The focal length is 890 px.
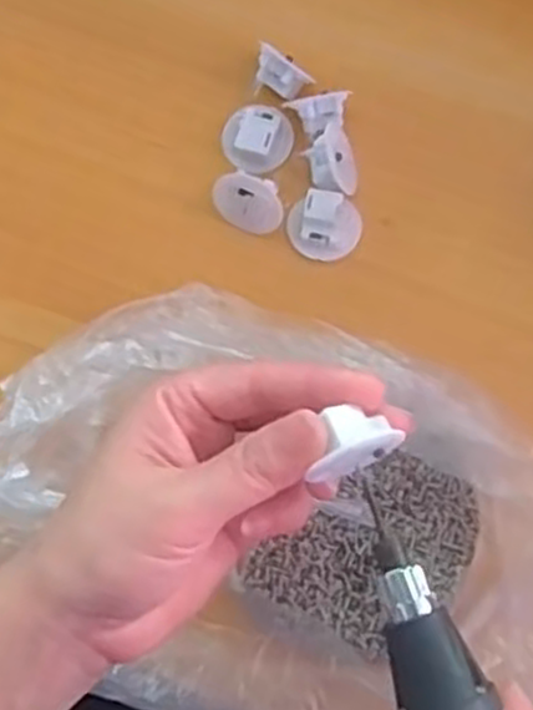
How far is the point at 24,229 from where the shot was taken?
0.416 m

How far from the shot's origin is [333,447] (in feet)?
0.872

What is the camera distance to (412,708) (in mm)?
263

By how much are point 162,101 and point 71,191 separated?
63 mm

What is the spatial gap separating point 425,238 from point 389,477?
0.114 m

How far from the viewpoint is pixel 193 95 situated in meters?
0.430

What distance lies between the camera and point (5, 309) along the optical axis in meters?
0.412

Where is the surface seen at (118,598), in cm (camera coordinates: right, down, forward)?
(-4.5, 7.3, 27.3)

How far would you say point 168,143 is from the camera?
423 mm

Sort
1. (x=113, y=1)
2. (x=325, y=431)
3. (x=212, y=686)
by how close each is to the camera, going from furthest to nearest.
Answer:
(x=113, y=1), (x=212, y=686), (x=325, y=431)

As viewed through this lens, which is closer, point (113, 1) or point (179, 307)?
point (179, 307)

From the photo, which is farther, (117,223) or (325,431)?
(117,223)

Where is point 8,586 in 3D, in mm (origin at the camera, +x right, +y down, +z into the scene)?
(-82, 73, 287)

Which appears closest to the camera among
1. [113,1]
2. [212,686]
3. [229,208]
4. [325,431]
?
[325,431]

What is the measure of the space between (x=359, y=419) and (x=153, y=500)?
0.220 feet

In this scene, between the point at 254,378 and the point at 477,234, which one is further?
the point at 477,234

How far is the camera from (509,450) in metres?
0.331

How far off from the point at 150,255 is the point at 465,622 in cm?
20.6

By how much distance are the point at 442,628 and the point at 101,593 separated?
102 millimetres

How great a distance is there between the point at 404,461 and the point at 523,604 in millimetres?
70

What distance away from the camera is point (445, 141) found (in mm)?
414

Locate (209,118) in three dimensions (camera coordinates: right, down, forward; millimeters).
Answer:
(-27, -114, 426)

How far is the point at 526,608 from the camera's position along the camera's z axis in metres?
0.325
